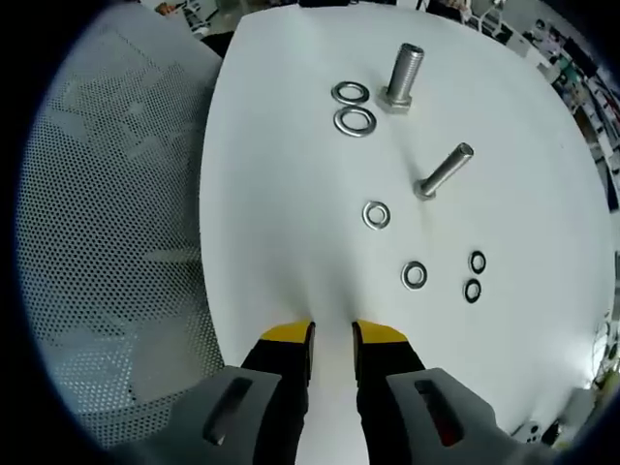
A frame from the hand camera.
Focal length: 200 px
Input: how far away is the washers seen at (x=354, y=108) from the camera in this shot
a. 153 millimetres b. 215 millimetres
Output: a
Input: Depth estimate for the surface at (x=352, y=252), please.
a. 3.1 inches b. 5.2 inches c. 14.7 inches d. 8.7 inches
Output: b
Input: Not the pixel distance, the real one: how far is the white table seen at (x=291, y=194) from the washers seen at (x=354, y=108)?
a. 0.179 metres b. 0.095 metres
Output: b
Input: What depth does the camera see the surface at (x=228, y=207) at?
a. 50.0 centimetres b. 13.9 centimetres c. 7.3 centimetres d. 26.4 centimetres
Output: b
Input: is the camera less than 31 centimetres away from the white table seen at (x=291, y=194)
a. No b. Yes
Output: b
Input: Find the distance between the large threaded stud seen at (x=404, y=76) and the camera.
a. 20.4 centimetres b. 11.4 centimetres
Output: b
